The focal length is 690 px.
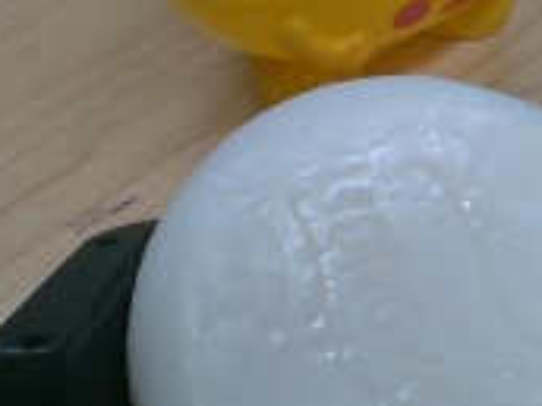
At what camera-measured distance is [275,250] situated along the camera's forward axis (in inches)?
2.89

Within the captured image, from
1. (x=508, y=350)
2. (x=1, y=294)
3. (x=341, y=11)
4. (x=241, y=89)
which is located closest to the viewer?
(x=508, y=350)

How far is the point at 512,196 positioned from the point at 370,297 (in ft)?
0.06

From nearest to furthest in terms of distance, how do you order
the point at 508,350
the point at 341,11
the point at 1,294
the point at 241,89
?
1. the point at 508,350
2. the point at 341,11
3. the point at 1,294
4. the point at 241,89

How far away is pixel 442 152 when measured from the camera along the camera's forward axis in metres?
0.08

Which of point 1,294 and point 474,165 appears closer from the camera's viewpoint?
point 474,165

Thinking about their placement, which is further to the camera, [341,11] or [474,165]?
[341,11]

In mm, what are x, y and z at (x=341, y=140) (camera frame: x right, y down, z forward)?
(8, -7, 78)

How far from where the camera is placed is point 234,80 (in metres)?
0.21

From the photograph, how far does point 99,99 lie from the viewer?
0.674 feet

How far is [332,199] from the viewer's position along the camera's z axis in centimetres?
7.5

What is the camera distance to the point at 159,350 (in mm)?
72

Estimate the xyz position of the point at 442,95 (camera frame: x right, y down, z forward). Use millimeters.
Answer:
(21, -13, 81)

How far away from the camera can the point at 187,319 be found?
0.236ft

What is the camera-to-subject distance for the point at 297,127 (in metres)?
0.08

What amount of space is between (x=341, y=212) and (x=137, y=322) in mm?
26

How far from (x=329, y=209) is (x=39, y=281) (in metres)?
0.12

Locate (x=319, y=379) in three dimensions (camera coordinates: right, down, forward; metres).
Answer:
(0.005, 0.017, 0.067)

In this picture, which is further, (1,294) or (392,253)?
(1,294)

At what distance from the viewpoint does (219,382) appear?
68mm

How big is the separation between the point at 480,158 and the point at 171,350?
40 millimetres

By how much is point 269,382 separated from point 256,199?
0.02 meters
